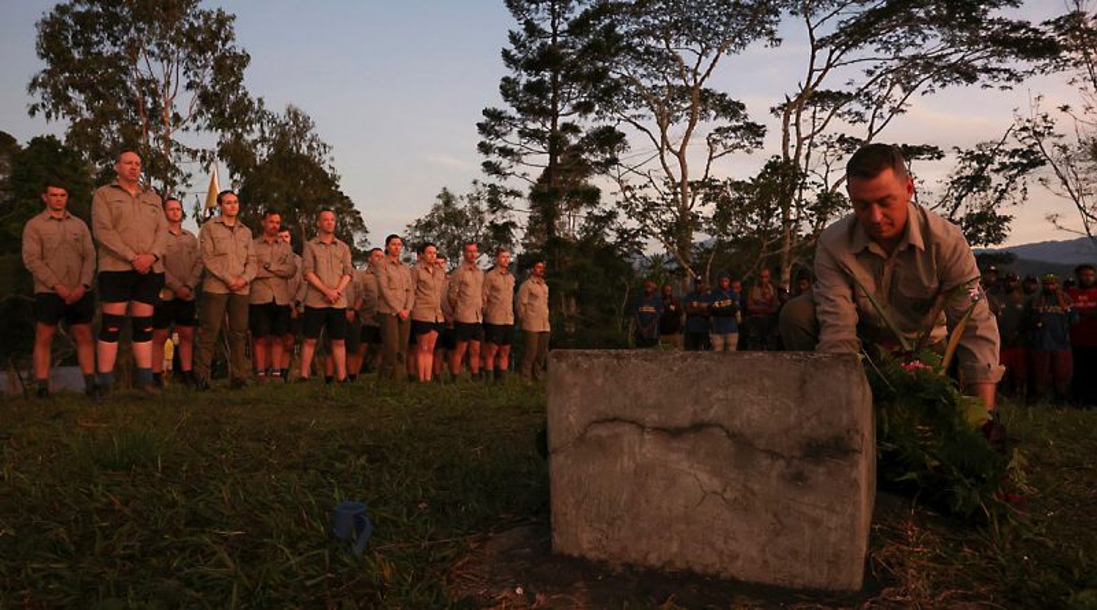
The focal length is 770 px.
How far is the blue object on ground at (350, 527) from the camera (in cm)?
274.2
